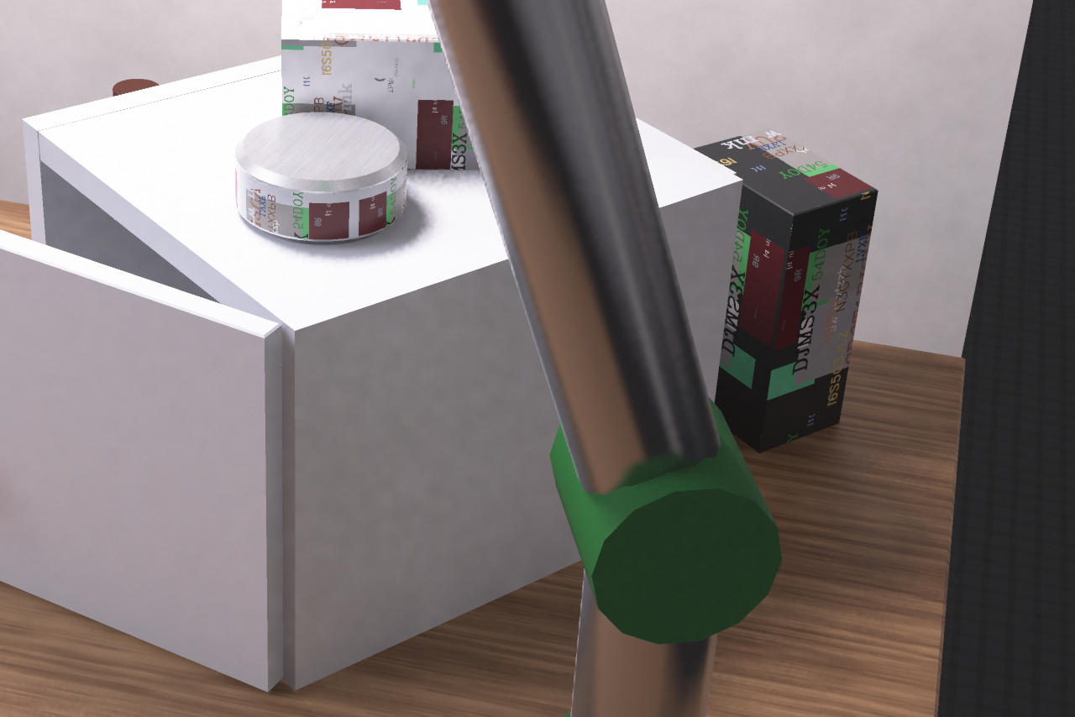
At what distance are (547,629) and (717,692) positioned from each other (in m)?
0.098

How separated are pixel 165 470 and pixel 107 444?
0.035 meters

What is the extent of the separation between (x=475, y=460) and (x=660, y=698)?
0.204 meters

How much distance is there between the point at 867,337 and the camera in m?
1.620

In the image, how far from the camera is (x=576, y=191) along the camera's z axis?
73.6 centimetres

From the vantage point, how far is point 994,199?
366.7 cm

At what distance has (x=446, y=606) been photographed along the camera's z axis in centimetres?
107.5

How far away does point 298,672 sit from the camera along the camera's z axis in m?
1.022

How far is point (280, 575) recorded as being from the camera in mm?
994

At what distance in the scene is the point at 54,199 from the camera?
1099 millimetres

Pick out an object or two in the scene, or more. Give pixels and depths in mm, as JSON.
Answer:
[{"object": "can", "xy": [321, 178], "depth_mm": 970}]

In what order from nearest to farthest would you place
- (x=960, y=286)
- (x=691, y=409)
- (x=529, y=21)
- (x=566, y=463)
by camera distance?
(x=529, y=21) < (x=691, y=409) < (x=566, y=463) < (x=960, y=286)

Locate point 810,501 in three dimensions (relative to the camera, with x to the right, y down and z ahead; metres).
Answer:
(0.161, 0.085, 1.196)

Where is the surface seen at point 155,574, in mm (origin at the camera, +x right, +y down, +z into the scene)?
(-192, 109, 1020)

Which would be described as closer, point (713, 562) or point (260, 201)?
point (713, 562)

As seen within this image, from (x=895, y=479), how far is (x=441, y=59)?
15.63 inches

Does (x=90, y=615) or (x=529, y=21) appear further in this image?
(x=90, y=615)

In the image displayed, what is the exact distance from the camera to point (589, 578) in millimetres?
836
